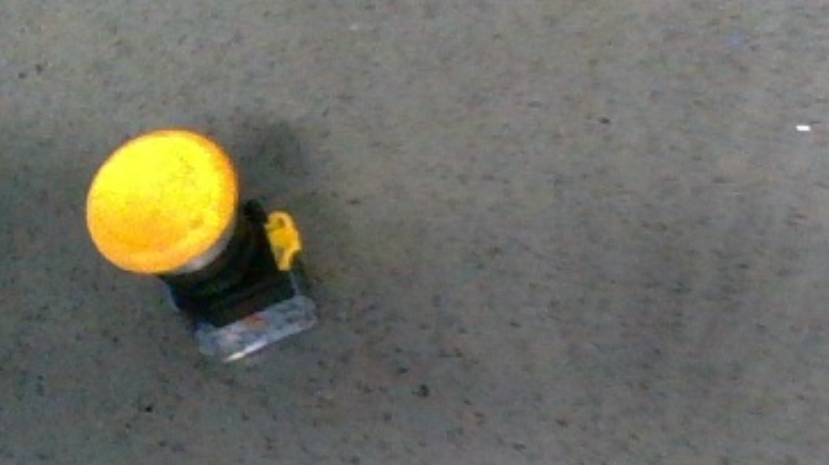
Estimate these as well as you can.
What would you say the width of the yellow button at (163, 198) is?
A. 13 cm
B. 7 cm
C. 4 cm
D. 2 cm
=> C.
